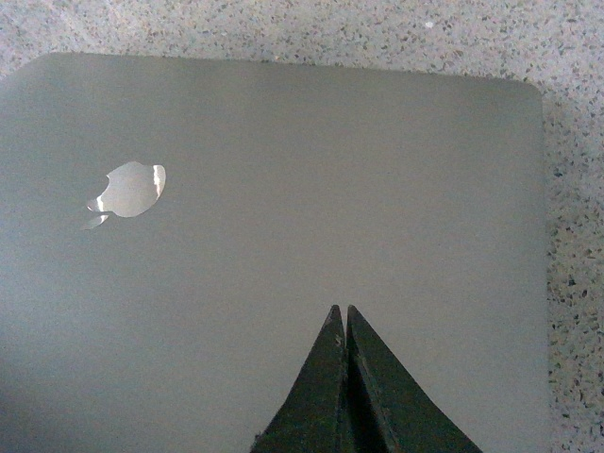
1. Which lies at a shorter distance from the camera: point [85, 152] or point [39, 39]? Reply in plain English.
Between point [85, 152] and point [39, 39], the one closer to the camera is point [85, 152].
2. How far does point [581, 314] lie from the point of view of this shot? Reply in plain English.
The z-distance from the camera to point [581, 314] is 15.5 centimetres.
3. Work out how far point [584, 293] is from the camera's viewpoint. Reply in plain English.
Along the camera's viewing axis, point [584, 293] is 15.6 centimetres out.
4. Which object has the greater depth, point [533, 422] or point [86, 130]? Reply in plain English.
For point [533, 422] versus point [86, 130], the deeper object is point [86, 130].
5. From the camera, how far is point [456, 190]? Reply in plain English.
Measured from the camera, point [456, 190] is 16.5 centimetres away.
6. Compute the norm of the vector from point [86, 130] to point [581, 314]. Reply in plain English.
Straight-line distance, point [86, 130] to point [581, 314]: 28.0 centimetres.
